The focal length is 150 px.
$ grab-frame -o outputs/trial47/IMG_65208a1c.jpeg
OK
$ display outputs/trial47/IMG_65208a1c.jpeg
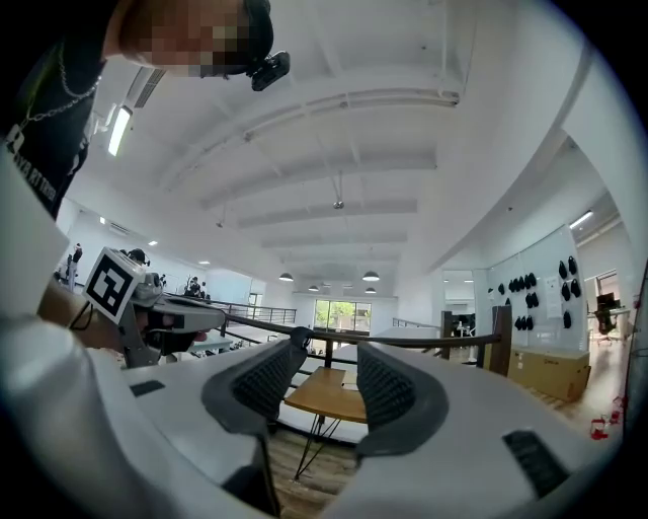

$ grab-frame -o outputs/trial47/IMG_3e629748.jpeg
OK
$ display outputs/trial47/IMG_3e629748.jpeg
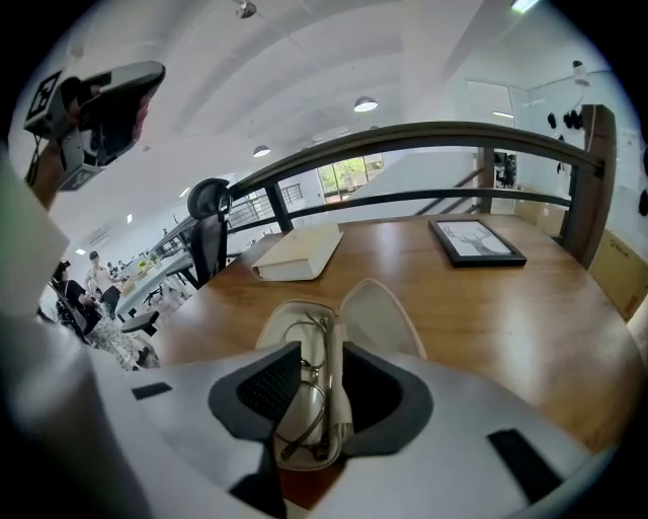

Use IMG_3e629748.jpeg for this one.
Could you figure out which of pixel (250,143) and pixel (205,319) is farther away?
pixel (250,143)
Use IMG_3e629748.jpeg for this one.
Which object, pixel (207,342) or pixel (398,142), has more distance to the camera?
pixel (398,142)
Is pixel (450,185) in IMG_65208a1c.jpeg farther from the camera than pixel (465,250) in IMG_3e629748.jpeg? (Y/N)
Y.
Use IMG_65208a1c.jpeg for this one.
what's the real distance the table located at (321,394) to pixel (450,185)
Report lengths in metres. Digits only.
2.7
